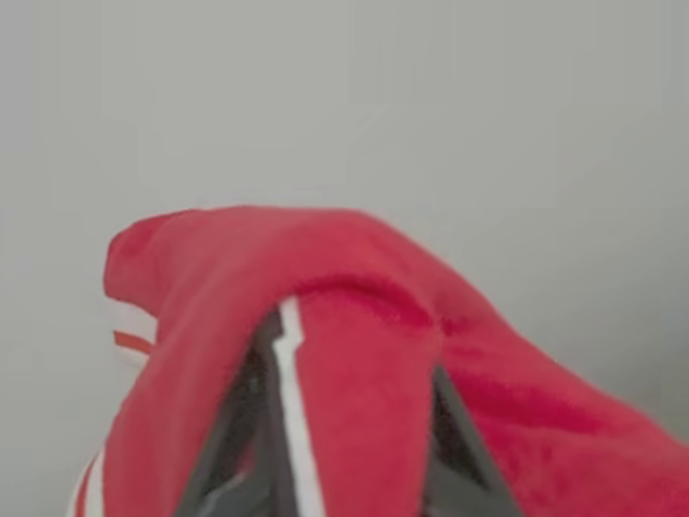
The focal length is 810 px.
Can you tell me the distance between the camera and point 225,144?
17.15 inches

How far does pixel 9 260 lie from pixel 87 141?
0.266 ft

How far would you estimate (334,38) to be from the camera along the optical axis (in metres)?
0.424

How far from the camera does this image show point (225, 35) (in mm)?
401

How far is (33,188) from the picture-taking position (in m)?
0.411

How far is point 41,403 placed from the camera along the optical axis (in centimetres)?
48.8

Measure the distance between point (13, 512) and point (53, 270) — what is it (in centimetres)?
19.1

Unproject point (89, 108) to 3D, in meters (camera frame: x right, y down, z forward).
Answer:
(-0.126, -0.075, 0.397)

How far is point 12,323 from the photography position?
1.477 ft

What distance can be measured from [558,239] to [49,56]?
0.360 m

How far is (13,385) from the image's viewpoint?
0.474m

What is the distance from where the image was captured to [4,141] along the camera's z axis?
0.391 meters

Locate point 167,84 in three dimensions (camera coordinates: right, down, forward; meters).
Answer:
(-0.089, -0.088, 0.404)

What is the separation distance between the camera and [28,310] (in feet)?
1.474

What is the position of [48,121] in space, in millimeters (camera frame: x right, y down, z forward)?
(-145, -67, 393)
